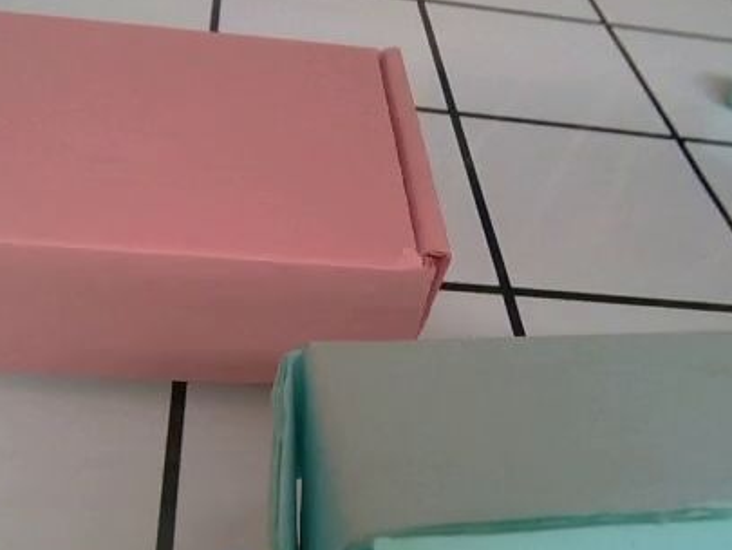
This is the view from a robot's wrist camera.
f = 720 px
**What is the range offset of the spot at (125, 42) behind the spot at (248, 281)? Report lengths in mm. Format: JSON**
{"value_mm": 49}

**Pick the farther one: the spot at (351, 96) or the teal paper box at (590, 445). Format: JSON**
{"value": "spot at (351, 96)"}

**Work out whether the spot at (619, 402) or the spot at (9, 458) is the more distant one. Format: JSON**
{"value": "spot at (9, 458)"}

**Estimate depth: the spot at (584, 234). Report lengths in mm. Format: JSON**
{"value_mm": 262}

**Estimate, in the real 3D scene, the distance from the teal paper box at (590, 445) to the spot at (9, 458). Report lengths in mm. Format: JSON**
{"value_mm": 140}

